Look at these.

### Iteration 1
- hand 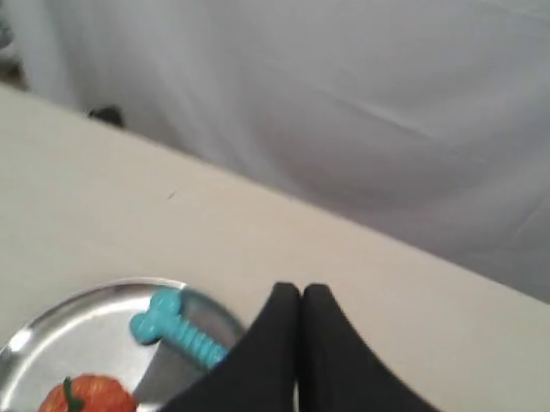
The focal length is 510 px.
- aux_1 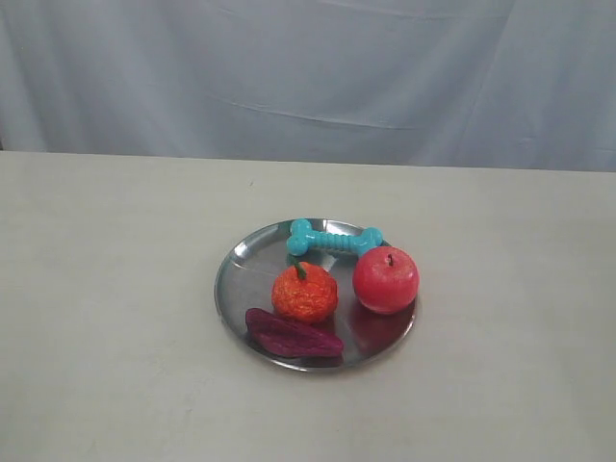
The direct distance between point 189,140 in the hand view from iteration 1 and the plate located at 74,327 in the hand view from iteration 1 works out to 77.6 centimetres.
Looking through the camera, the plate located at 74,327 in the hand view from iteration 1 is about 52.9 centimetres away.

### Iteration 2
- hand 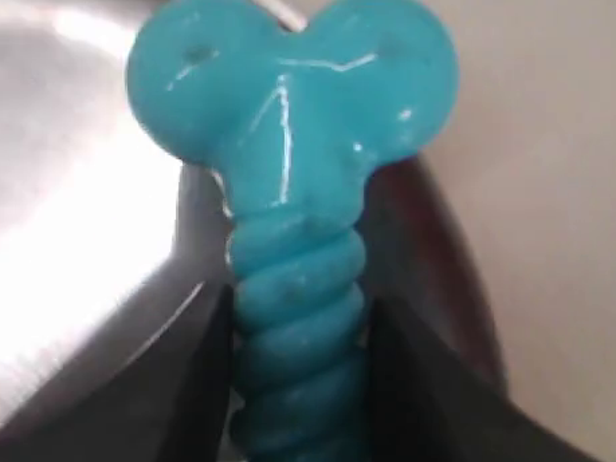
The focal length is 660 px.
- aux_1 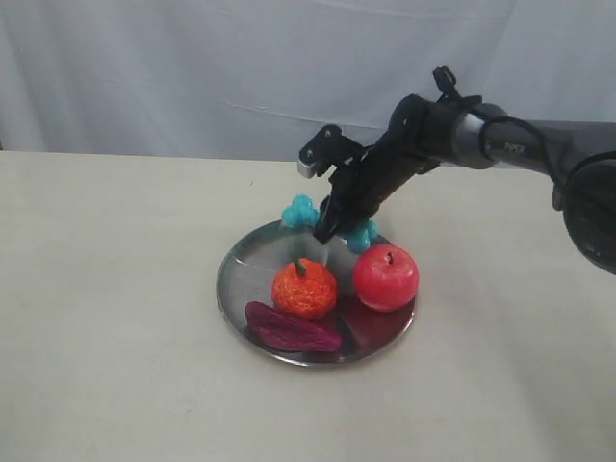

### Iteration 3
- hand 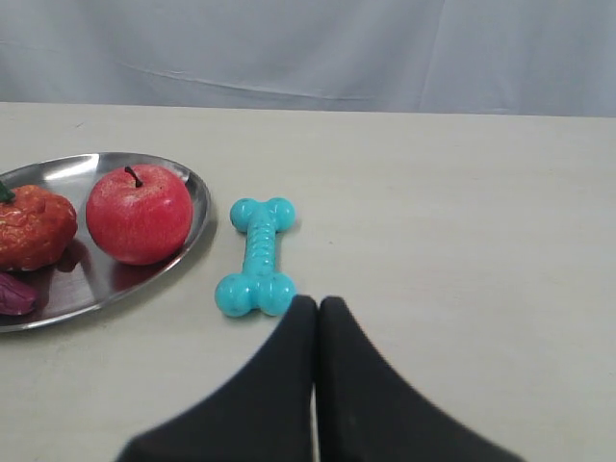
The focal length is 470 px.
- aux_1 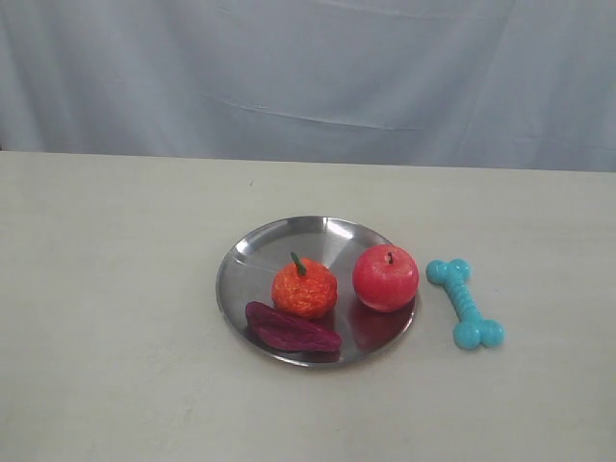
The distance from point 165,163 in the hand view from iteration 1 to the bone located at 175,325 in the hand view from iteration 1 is 26.2 centimetres.
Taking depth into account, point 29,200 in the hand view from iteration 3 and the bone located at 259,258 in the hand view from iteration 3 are 19.8 centimetres apart.
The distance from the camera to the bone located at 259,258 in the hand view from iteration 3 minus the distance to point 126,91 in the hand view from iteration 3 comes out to -71.8 centimetres.
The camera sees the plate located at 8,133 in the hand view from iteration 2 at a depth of 15.8 centimetres.
